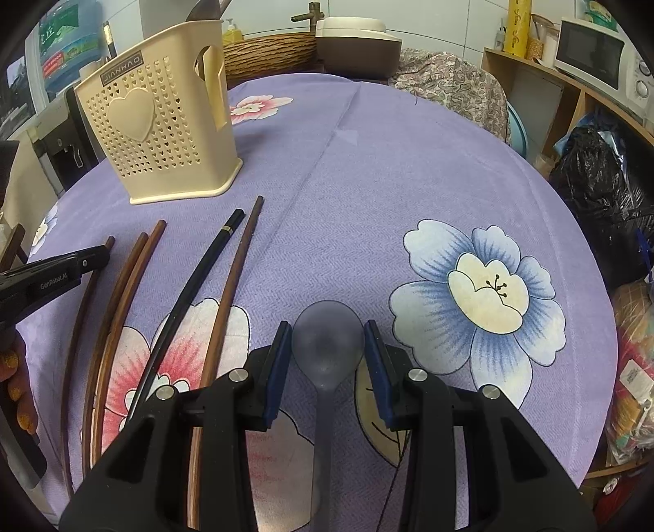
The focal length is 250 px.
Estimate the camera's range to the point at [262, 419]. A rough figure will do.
0.06 metres
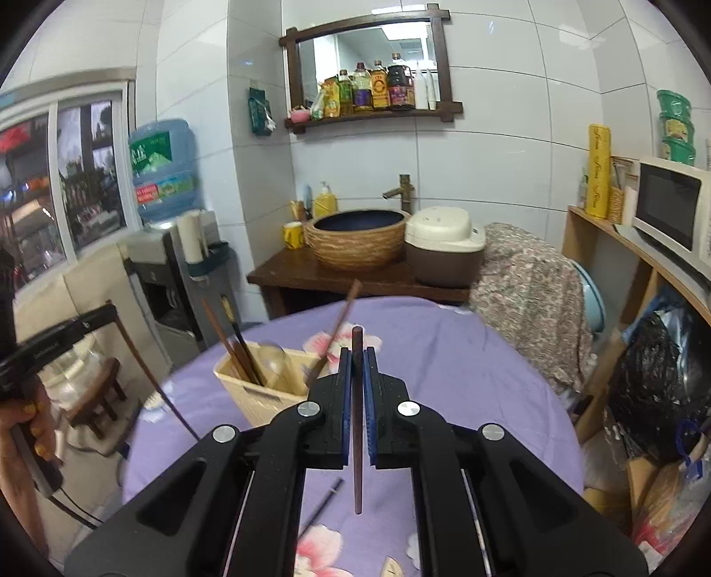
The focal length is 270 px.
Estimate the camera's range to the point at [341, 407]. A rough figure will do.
0.08 metres
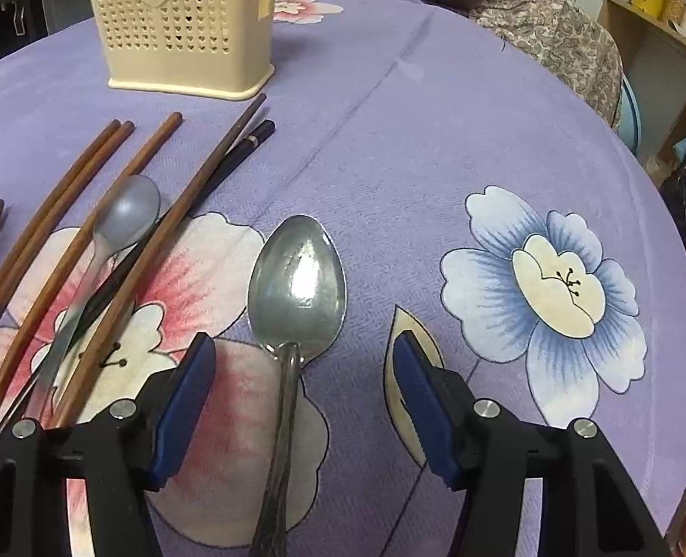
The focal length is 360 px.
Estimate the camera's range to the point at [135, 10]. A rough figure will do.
0.16 metres
